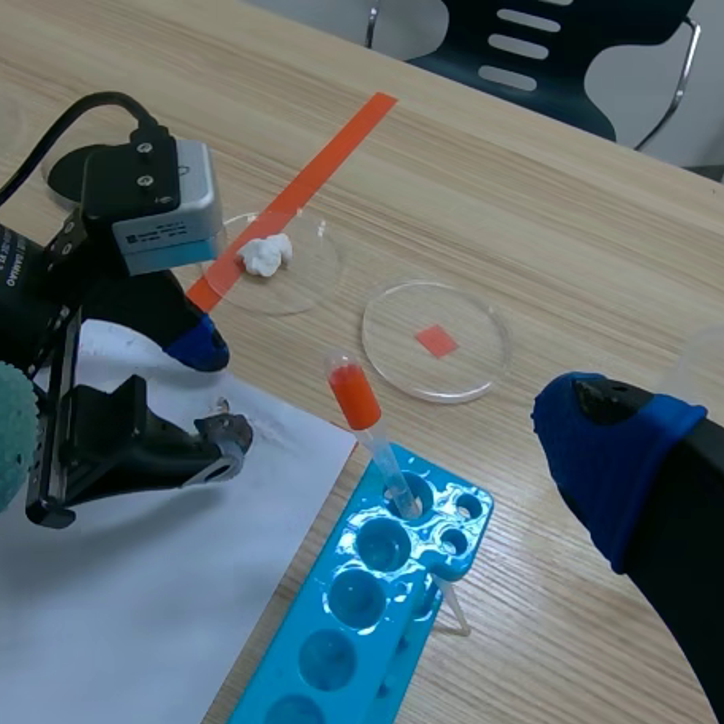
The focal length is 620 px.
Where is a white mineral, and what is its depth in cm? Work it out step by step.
Location: (264, 253)
Opposite edges: (245, 267), (290, 242)
Apparent size = √((290 − 245)² + (267 − 242)²) = 51 px
Real size ≈ 3.3 cm
Depth = focal length × real size ÷ apparent size = 620 × 3.3 ÷ 51 = 40.1 cm
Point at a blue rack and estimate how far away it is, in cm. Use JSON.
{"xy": [351, 637], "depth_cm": 26.1}
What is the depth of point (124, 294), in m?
0.261
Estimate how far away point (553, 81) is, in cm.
112.2
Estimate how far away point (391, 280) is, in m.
0.405
